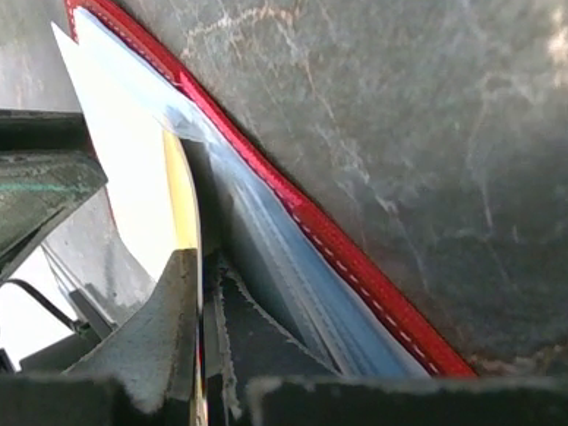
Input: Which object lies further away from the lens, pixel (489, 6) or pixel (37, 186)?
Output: pixel (37, 186)
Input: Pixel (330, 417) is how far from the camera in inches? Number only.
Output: 1.3
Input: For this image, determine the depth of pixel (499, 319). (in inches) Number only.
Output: 3.2
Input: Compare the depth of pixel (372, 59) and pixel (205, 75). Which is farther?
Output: pixel (205, 75)
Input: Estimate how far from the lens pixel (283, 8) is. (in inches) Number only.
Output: 3.6
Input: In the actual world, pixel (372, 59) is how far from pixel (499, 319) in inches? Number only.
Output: 1.4
